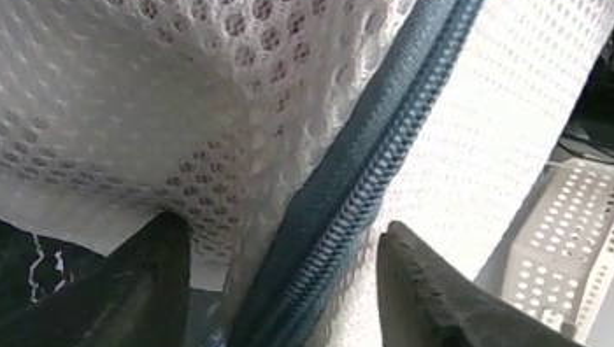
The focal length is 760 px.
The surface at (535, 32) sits 18.1 cm from the camera.
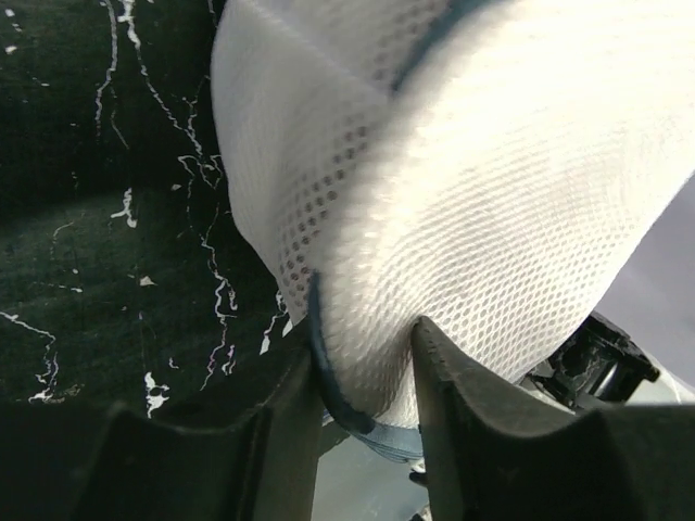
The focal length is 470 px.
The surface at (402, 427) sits 14.3 cm from the camera.
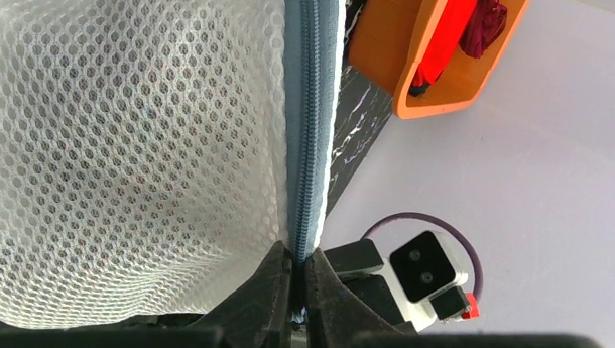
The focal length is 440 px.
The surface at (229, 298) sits 9.4 cm from the camera.
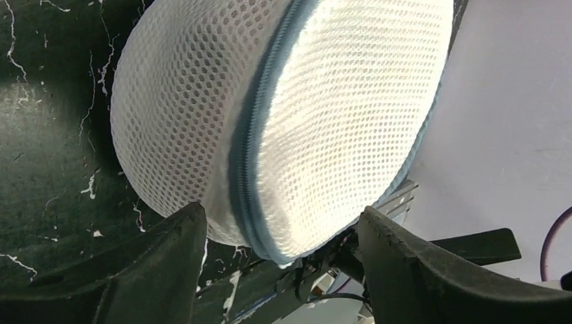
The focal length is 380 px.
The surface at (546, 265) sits 64.9 cm from the camera.
